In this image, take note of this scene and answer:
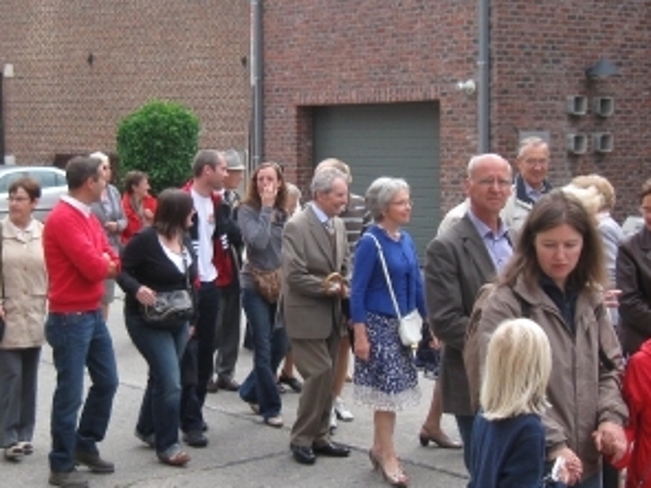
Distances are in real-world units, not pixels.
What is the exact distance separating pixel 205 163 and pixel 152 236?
5.27 feet

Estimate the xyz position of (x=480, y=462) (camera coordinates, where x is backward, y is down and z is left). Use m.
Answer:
(-3.93, 0.67, -0.47)

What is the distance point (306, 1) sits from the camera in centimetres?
1803

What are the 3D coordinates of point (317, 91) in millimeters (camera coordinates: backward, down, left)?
(-17951, -2175, 110)

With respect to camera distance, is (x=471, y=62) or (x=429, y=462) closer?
(x=429, y=462)

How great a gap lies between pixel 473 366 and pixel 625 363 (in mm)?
631

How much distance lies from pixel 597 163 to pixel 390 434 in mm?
9835

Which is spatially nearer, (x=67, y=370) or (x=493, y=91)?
(x=67, y=370)

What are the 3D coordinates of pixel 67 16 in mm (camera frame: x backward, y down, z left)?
(-32241, -5890, 6685)

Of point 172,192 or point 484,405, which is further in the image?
point 172,192

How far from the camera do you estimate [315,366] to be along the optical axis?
759 centimetres

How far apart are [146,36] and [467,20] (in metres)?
19.1

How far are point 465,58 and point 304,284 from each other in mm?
8739

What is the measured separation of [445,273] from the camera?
19.6ft

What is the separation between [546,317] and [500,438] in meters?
0.65

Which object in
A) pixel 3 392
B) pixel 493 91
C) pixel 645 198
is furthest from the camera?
pixel 493 91

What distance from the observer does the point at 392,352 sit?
23.5ft

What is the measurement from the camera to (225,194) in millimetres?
10773

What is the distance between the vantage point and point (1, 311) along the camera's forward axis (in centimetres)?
771

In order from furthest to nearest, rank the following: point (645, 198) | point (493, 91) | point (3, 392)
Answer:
point (493, 91), point (3, 392), point (645, 198)

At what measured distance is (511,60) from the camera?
15.6m

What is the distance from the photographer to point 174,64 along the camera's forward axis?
111 feet

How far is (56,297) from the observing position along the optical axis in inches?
283
